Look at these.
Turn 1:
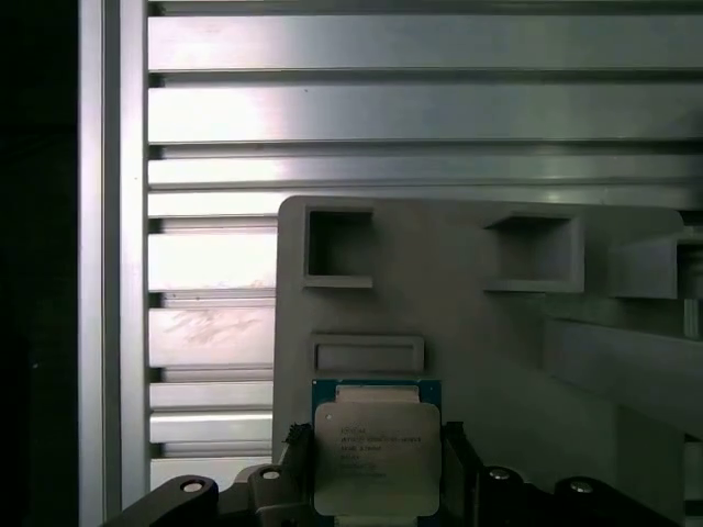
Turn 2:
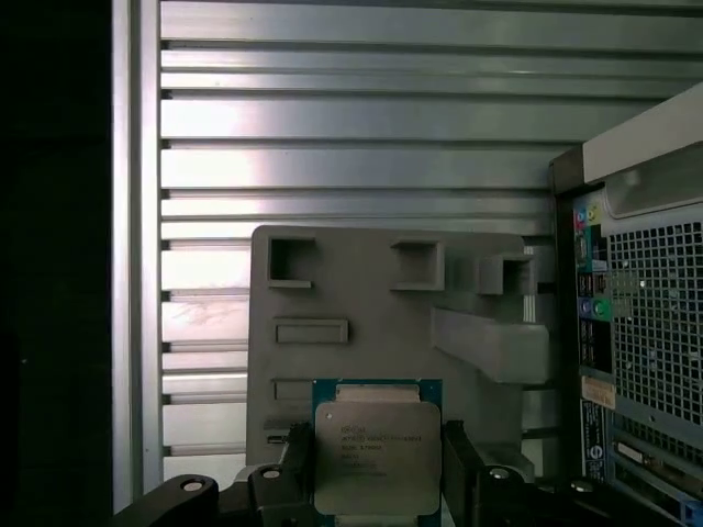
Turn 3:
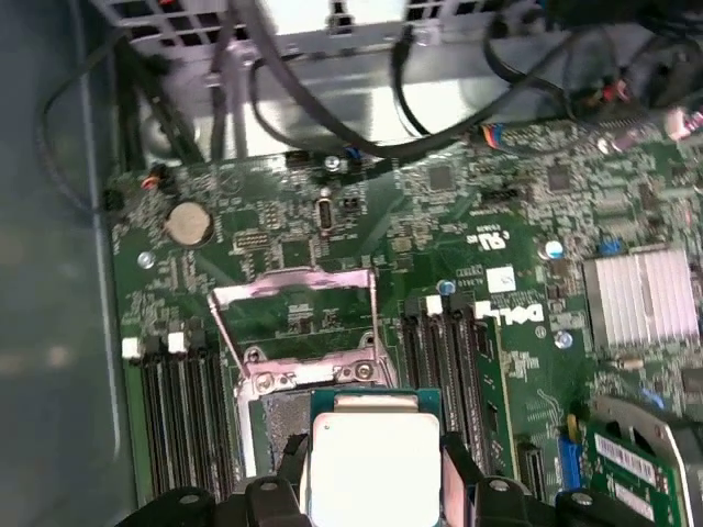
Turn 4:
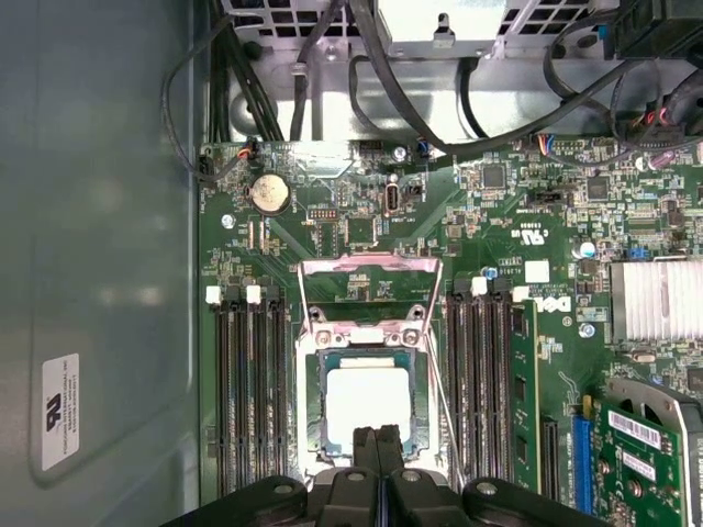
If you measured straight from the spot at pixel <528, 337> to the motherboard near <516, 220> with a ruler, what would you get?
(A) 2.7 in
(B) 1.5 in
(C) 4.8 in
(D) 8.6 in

(A) 2.7 in

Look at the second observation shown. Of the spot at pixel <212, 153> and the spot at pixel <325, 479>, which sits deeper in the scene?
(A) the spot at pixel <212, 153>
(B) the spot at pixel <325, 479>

(A) the spot at pixel <212, 153>

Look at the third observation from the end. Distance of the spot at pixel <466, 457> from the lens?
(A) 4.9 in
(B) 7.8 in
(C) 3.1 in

(A) 4.9 in

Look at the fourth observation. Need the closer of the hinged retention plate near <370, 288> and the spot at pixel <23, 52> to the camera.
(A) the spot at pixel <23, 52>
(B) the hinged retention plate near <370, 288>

(A) the spot at pixel <23, 52>

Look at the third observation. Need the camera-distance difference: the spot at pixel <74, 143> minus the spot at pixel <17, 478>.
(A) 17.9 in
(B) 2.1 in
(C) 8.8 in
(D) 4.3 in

(B) 2.1 in

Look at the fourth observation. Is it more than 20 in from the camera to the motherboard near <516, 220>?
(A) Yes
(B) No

(B) No

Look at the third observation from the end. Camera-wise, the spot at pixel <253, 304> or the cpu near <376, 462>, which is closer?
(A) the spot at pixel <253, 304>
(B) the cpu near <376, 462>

(B) the cpu near <376, 462>

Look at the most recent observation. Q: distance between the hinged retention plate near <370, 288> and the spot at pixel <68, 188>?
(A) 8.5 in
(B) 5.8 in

(B) 5.8 in

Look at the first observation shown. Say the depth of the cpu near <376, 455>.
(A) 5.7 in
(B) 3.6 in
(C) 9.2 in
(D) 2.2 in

(A) 5.7 in

